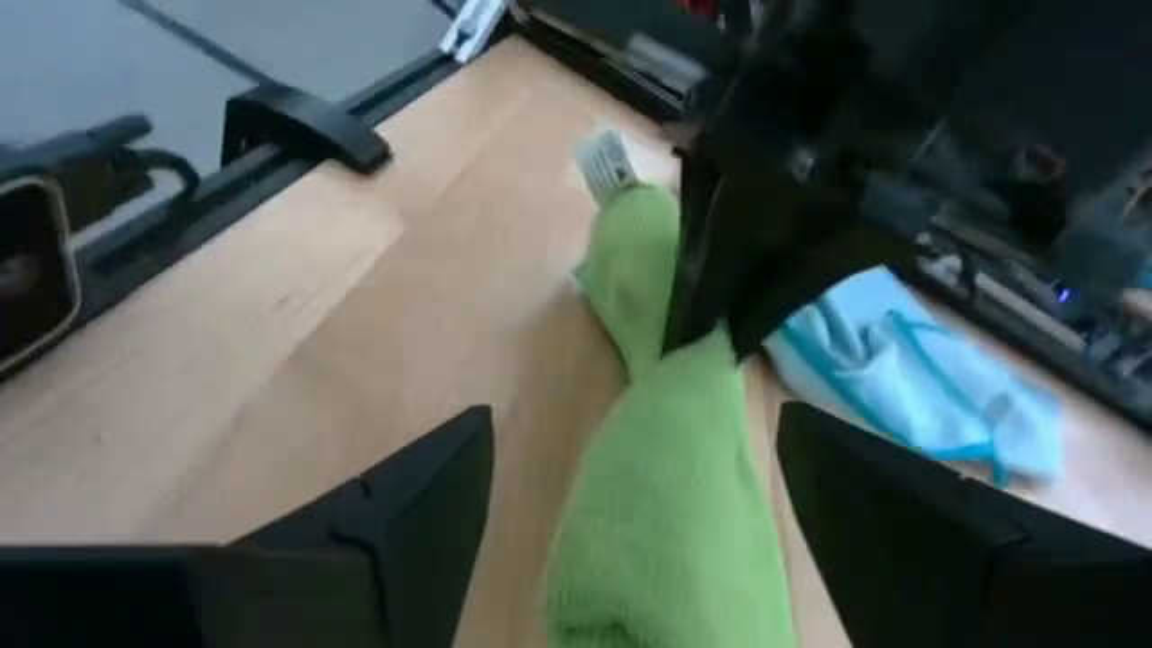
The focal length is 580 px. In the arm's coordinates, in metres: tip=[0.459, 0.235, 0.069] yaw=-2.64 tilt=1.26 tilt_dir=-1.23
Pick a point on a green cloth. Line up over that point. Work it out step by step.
Green cloth: at (666, 564)
Going straight down, the gripper lands at: (488, 591)
Offset right in the image ≈ 0.027 m
Offset up in the image ≈ -0.008 m, after correcting for the viewing angle (in raw pixels, the point is above the landing spot)
Image right, in the arm's axes = (cos(yaw), sin(yaw)) = (cos(-2.64), sin(-2.64)) = (-0.877, -0.481)
Image up, in the arm's axes = (-sin(yaw), cos(yaw)) = (0.481, -0.877)
Move = offset right × image right + offset up × image up = 0.027 × (-0.877, -0.481) + (-0.008) × (0.481, -0.877) = (-0.028, -0.006) m
Goal = tip + move = (0.459, 0.235) + (-0.028, -0.006) = (0.431, 0.229) m
Distance to move = √((-0.028)² + (-0.006)²) = 0.029 m
Lined up to begin with (within 0.02 m)? 0.029 ≥ 0.02, so no
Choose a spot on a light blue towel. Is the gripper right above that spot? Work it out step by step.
Light blue towel: at (870, 360)
Going straight down, the gripper lands at: (488, 591)
Offset right in the image ≈ 0.188 m
Offset up in the image ≈ 0.151 m
Image right, in the arm's axes = (cos(yaw), sin(yaw)) = (cos(-2.64), sin(-2.64)) = (-0.877, -0.481)
Image up, in the arm's axes = (-sin(yaw), cos(yaw)) = (0.481, -0.877)
Move = offset right × image right + offset up × image up = 0.188 × (-0.877, -0.481) + 0.151 × (0.481, -0.877) = (-0.092, -0.223) m
Goal = tip + move = (0.459, 0.235) + (-0.092, -0.223) = (0.367, 0.012) m
Distance to move = √((-0.092)² + (-0.223)²) = 0.241 m
Lined up (within 0.02 m)? 0.241 ≥ 0.02, so no
